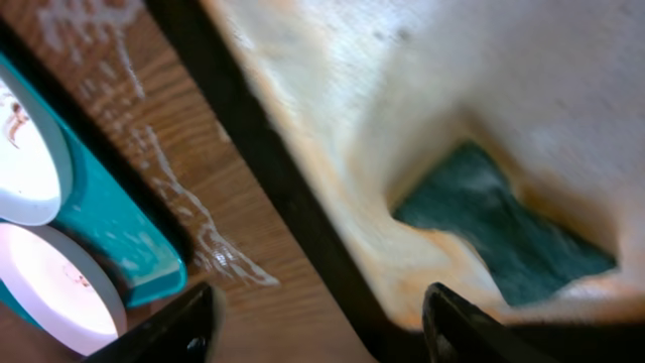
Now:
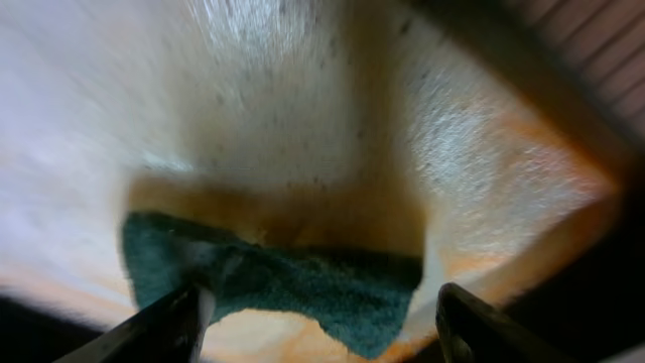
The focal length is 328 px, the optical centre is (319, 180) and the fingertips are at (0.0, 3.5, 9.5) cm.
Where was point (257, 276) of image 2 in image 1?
[502, 219]
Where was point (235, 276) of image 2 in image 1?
[492, 211]
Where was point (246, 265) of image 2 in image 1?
[499, 207]
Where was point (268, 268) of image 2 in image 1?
[509, 217]
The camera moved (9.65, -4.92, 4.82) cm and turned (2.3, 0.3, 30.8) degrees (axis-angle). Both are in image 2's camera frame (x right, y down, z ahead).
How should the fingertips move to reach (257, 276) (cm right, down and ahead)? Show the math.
Match in image 1: (502, 219)
Lens distortion: small
With the camera's turn undone = (502, 219) rotated by (-2.3, -0.3, -30.8) degrees = (497, 133)
Parallax in x = 497 − 257 = 240 px
Pixels from centre = 497 − 319 = 178 px
Depth = (focal length × move right − pixels from centre × move ahead) ÷ parallax = (328 × 9.65 − 178 × 4.82) ÷ 240 = (3165.2 − 857.96) ÷ 240 = 2307.24 ÷ 240 = 9.6 cm
Right of the camera = (x − centre x) × depth ÷ focal length = (257 − 319) × 9.6 ÷ 328 = -1.8 cm
Down from the camera = (y − centre y) × depth ÷ focal length = (276 − 180) × 9.6 ÷ 328 = 2.8 cm
Offset = (right, down, depth) − fingertips = (-1.8, 2.8, 9.6) − (0.0, 3.5, 9.5) = (-1.8, -0.7, 0.1) cm
Between the fingers? yes
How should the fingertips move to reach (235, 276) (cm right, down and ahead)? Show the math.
Match in image 1: (492, 211)
Lens distortion: small
With the camera's turn undone = (492, 211) rotated by (-2.3, -0.3, -30.8) degrees = (485, 131)
Parallax in x = 485 − 235 = 250 px
Pixels from centre = 485 − 319 = 166 px
Depth = (focal length × move right − pixels from centre × move ahead) ÷ parallax = (328 × 9.65 − 166 × 4.82) ÷ 250 = (3165.2 − 800.12) ÷ 250 = 2365.08 ÷ 250 = 9.5 cm
Right of the camera = (x − centre x) × depth ÷ focal length = (235 − 319) × 9.5 ÷ 328 = -2.4 cm
Down from the camera = (y − centre y) × depth ÷ focal length = (276 − 180) × 9.5 ÷ 328 = 2.8 cm
Offset = (right, down, depth) − fingertips = (-2.4, 2.8, 9.5) − (0.0, 3.5, 9.5) = (-2.4, -0.7, 0.0) cm
Between the fingers? maybe
